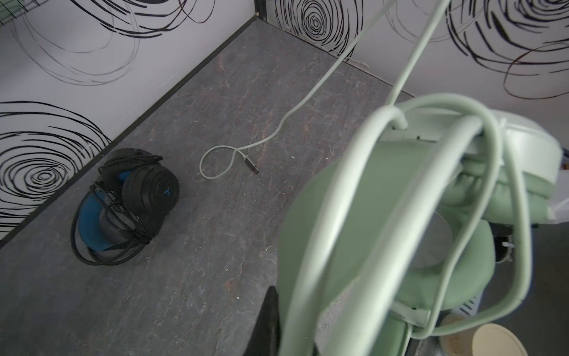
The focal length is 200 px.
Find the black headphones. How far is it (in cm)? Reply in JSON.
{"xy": [131, 197], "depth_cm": 35.8}
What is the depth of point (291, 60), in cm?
60.1
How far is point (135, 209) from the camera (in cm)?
36.7
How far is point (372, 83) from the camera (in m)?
0.564
